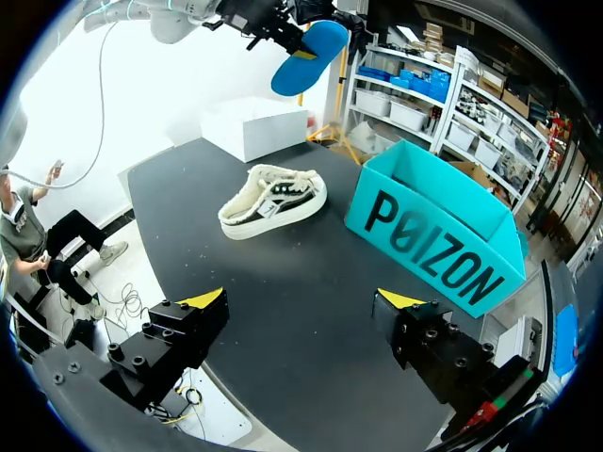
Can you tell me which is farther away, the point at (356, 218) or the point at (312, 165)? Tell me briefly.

The point at (312, 165) is further.

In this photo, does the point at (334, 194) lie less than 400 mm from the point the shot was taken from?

no

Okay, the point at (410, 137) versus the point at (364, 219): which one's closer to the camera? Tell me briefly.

The point at (364, 219), it seems.

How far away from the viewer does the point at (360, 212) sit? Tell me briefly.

Around 392 mm.

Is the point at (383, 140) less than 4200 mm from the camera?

yes

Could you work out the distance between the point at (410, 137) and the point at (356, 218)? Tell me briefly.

Close to 2184 mm.

